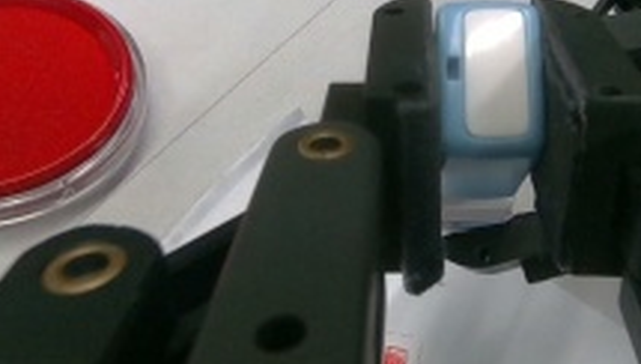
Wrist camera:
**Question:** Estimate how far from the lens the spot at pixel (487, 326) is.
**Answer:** 18.9 centimeters or so.

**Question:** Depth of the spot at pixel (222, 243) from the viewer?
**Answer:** The depth is 8.3 centimeters.

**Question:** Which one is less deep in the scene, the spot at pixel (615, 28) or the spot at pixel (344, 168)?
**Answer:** The spot at pixel (344, 168).

